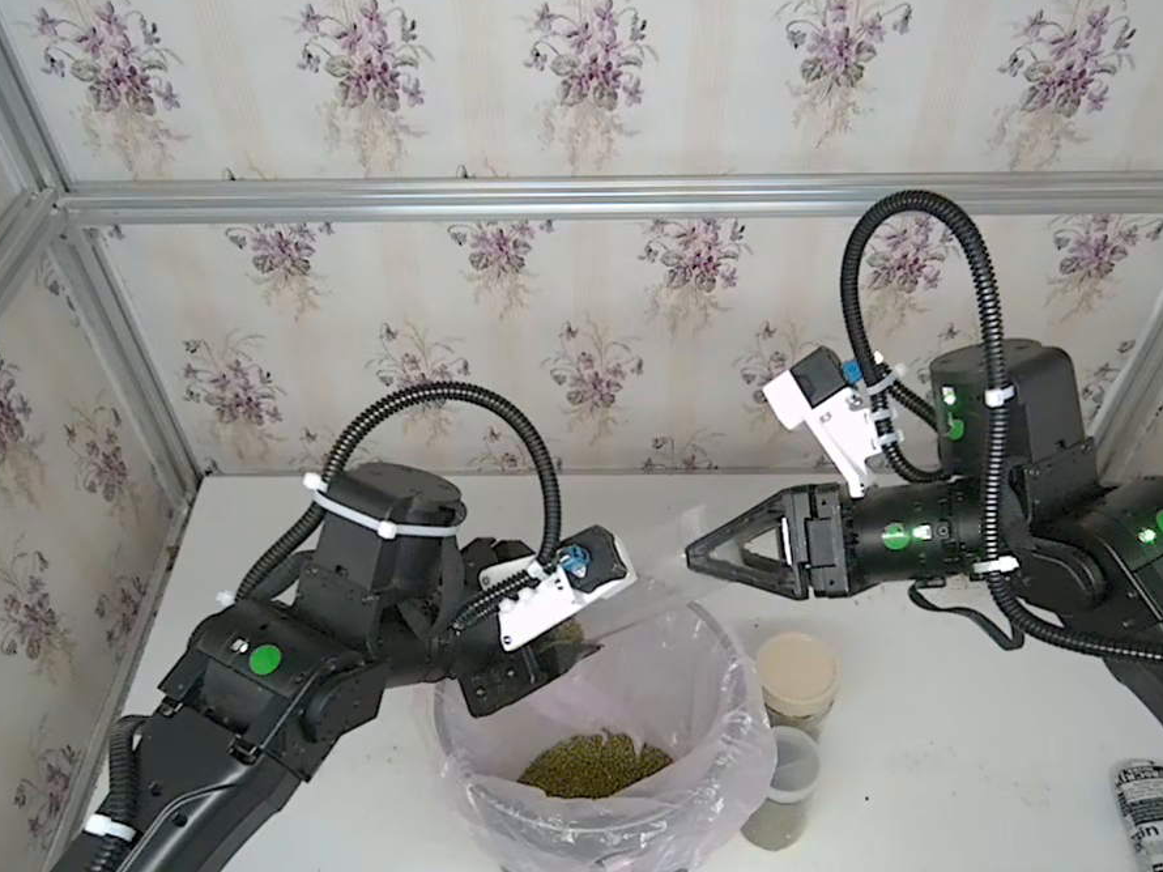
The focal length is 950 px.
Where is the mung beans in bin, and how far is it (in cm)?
(588, 766), 93.3 cm
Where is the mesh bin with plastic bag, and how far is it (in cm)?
(597, 796), 65.9 cm
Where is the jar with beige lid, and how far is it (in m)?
(800, 687), 0.856 m
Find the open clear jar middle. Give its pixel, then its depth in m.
(779, 824), 0.912 m
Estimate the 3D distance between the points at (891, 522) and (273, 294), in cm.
81.0
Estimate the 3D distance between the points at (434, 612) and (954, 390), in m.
0.299
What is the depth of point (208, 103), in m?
0.908
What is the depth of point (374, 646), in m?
0.495
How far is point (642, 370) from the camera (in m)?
1.170
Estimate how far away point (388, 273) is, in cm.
106.6
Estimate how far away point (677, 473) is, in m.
1.275
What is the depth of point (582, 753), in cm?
93.7
